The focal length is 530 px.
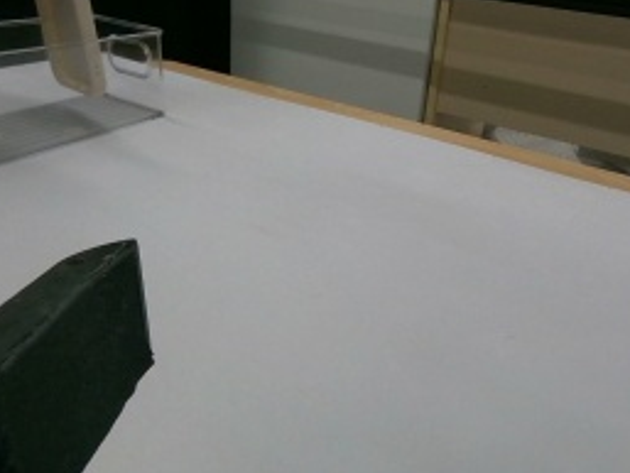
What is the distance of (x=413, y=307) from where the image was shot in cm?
25.7

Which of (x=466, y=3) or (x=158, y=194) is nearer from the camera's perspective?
(x=158, y=194)

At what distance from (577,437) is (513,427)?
0.023 metres

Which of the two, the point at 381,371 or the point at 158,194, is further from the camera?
the point at 158,194

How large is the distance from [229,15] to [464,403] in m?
1.561

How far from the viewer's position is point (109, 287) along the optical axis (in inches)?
3.21

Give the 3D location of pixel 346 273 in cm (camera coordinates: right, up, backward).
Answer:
(1.7, -1.9, -28.1)

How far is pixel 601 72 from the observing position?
50.41 inches

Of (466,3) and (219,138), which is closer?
(219,138)

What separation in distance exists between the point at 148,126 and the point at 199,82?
151mm

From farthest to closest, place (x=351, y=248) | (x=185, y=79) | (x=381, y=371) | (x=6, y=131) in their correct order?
(x=185, y=79) > (x=6, y=131) > (x=351, y=248) > (x=381, y=371)

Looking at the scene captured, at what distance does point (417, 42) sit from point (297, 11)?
1.375ft

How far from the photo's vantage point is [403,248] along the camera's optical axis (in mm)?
305

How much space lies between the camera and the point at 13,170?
375mm

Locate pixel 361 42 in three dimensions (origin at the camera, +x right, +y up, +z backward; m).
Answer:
(0.142, 0.584, -1.585)

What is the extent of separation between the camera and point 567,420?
19.9 cm

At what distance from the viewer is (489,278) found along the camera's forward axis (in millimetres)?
282

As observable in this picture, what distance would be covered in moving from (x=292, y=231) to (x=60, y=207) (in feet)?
0.467

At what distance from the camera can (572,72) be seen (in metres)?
1.320

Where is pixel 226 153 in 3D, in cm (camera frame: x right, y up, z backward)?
(-6.8, 6.5, -41.8)

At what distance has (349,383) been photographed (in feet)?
0.699

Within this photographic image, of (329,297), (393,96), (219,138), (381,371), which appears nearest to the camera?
(381,371)

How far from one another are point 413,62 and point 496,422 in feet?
4.767
